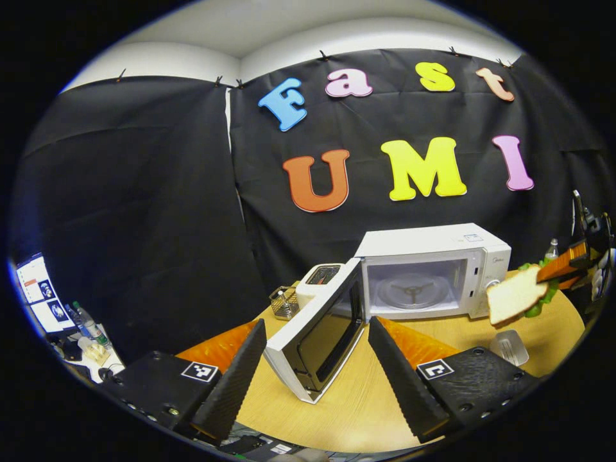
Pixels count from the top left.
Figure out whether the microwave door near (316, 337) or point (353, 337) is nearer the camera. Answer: The microwave door near (316, 337).
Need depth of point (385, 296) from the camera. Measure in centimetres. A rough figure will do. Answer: I'd estimate 57 cm.
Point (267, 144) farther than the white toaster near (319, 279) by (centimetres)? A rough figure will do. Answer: Close to 34 cm.
